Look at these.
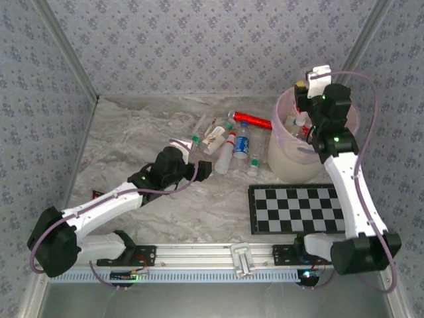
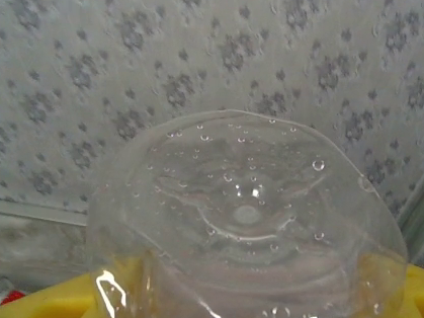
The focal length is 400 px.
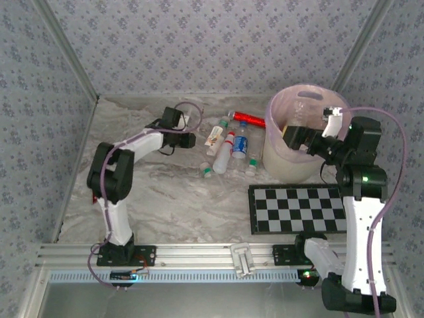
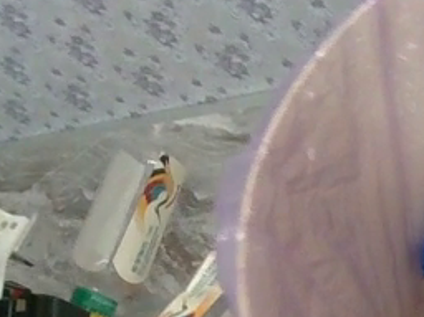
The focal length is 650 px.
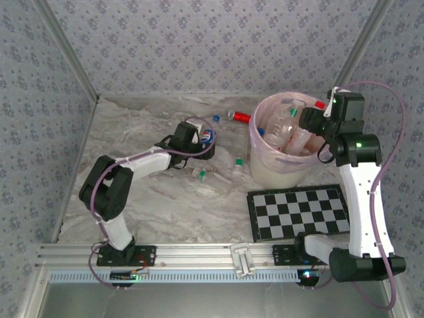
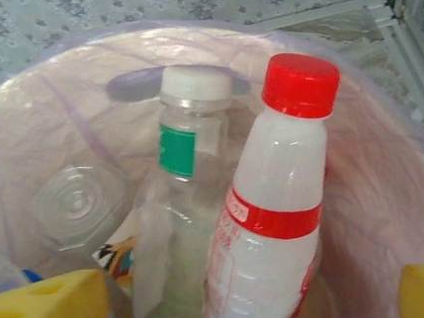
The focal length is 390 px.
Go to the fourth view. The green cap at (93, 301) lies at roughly fifty-five centimetres from the camera.
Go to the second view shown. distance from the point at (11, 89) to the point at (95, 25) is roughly fifteen centimetres
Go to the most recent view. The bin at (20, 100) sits twenty-one centimetres from the camera.
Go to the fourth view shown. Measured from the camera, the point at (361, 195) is twenty-six centimetres away.
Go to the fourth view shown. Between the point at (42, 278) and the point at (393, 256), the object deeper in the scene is the point at (42, 278).
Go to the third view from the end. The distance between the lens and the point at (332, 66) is twenty-five centimetres.
